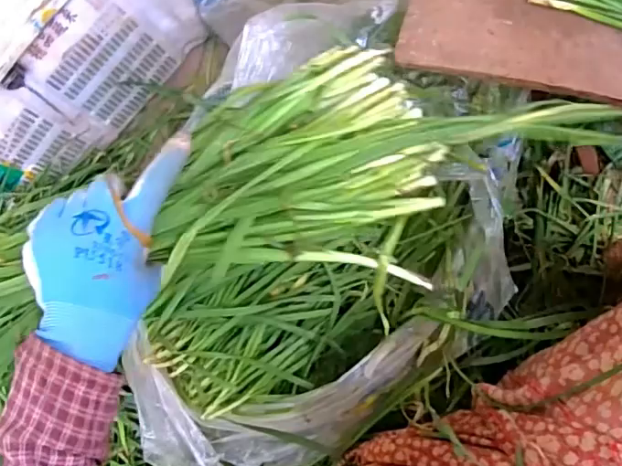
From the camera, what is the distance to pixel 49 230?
320 millimetres

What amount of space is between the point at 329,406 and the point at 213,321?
0.157 metres

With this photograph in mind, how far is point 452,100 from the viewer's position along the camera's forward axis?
0.581 m

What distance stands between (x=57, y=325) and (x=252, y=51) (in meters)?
0.352

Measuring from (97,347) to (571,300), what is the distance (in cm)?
50.8

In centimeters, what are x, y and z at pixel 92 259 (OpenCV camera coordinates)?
(-13.1, 1.5, 31.7)

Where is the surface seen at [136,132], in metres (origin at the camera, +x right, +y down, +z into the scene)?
(-0.345, -0.198, 1.059)

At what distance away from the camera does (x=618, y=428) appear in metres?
0.341

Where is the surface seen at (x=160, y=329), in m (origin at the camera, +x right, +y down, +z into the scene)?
(-0.172, 0.107, 0.618)

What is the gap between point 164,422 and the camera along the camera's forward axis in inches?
24.11

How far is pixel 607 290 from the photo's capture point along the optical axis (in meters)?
0.588

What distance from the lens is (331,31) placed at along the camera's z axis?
0.521 meters

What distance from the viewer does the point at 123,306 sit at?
1.088 ft

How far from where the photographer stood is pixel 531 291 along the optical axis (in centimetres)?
59.8

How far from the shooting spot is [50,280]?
32.3 cm
